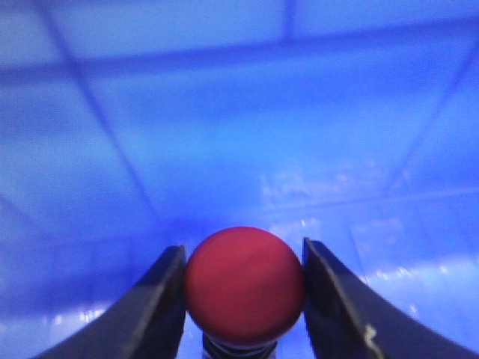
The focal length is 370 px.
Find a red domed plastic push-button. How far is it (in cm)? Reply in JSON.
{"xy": [245, 280], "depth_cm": 10.0}
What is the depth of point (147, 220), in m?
0.220
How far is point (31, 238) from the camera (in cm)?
21.8
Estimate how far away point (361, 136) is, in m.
0.175
